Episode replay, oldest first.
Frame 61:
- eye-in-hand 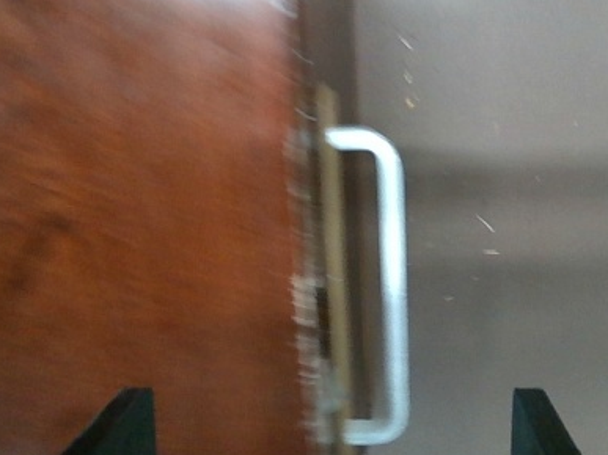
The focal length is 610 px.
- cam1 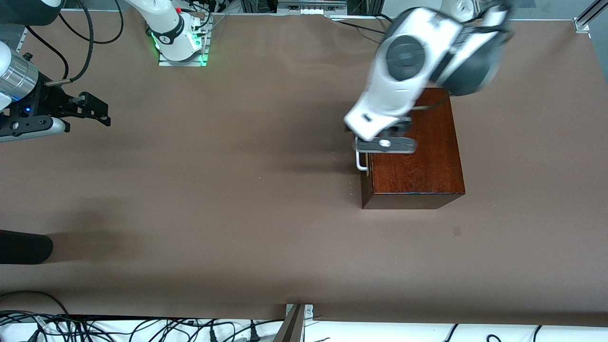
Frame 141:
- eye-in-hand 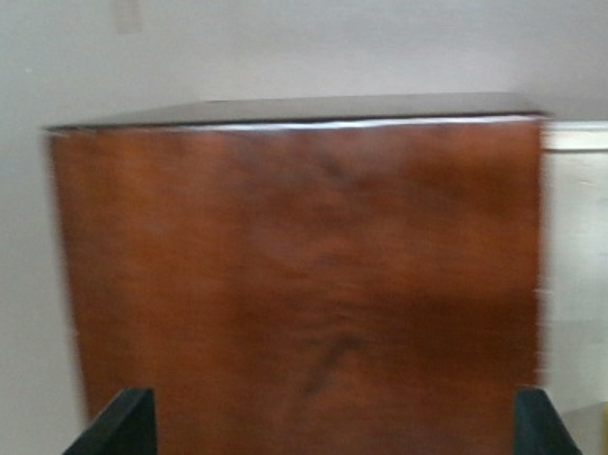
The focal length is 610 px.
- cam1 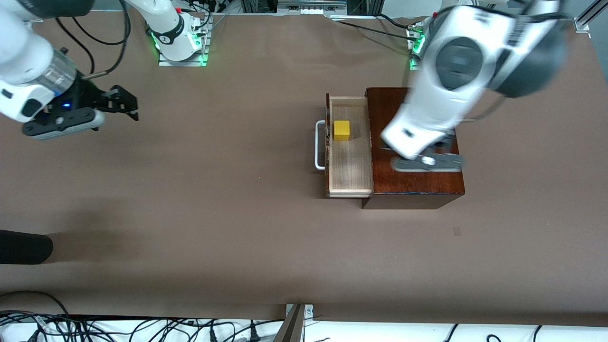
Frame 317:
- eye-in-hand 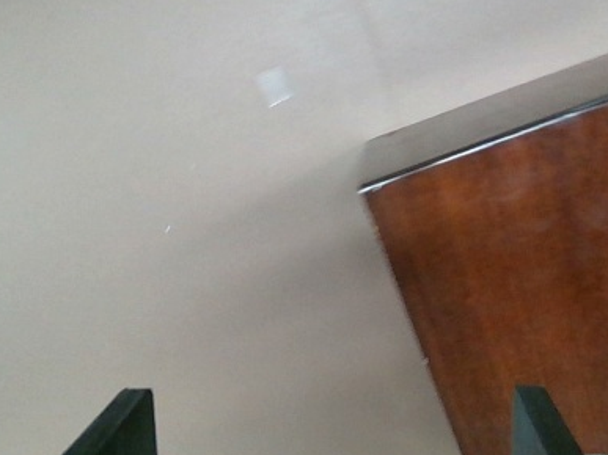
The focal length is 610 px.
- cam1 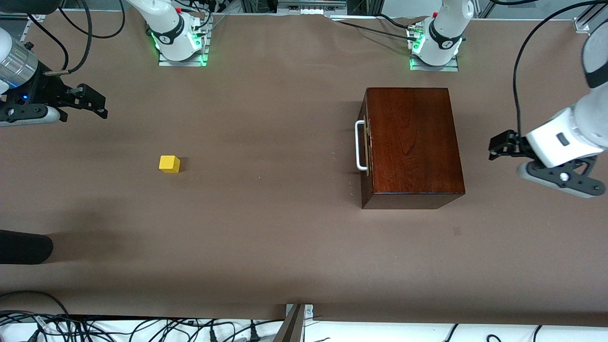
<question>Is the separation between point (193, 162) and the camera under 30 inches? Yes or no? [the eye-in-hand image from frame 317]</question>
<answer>Yes</answer>
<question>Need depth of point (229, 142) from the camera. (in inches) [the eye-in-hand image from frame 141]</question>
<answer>Depth: 12.2 inches.</answer>
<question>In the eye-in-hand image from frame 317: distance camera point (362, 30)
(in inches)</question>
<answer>20.4 inches.</answer>
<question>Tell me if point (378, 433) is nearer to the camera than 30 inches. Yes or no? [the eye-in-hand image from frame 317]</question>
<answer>Yes</answer>
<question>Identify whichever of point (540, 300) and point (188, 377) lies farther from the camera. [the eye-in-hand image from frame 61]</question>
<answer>Point (540, 300) is deeper.</answer>
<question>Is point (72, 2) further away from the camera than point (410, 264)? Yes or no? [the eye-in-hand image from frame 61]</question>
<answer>No</answer>
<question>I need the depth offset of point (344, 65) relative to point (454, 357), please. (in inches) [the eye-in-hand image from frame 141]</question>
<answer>Point (344, 65) is farther by 7.0 inches.</answer>
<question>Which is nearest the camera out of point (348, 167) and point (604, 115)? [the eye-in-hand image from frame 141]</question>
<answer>point (348, 167)</answer>
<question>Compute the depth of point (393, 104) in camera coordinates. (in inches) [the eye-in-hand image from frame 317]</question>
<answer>Around 20.9 inches.</answer>
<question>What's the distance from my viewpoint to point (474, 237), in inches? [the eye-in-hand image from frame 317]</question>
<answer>Roughly 13.4 inches.</answer>
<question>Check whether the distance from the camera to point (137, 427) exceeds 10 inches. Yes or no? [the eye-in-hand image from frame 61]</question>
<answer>No</answer>
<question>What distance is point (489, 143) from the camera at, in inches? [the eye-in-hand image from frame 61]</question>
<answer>The camera is 16.4 inches from point (489, 143).</answer>
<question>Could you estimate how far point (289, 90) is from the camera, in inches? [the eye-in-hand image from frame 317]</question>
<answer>Approximately 21.2 inches.</answer>
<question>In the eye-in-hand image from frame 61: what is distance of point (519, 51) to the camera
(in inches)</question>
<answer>About 15.5 inches from the camera.</answer>
